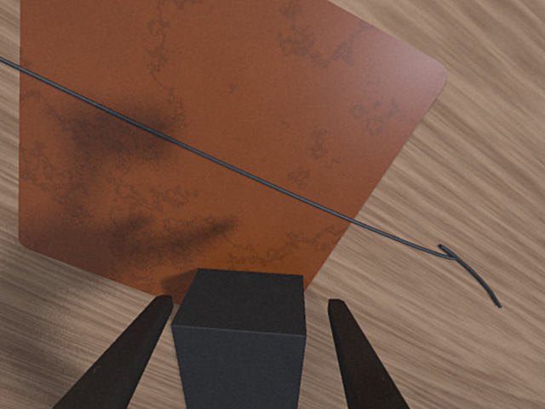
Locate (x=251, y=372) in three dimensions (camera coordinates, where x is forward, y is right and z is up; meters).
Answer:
(0.195, -0.016, -0.128)

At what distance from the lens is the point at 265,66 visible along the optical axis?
164 millimetres

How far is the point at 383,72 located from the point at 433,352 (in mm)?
275

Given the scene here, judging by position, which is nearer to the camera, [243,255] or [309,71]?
[309,71]

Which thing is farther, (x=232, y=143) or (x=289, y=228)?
(x=289, y=228)

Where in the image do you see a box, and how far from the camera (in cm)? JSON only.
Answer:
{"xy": [241, 340], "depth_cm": 18.1}

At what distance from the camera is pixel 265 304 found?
199 mm

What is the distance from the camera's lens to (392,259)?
221 millimetres

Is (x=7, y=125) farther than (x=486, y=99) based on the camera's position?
Yes

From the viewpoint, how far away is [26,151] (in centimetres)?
20.0

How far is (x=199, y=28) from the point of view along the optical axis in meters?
0.16

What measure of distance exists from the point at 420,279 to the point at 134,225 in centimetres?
25.5

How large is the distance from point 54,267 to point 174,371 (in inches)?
7.01

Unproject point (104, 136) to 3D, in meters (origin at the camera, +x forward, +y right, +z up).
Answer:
(0.191, -0.125, 0.050)

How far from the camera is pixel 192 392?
0.692 feet

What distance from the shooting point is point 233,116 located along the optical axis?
0.586 ft

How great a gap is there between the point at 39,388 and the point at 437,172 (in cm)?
52.9

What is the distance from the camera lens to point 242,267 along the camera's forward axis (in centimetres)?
23.3
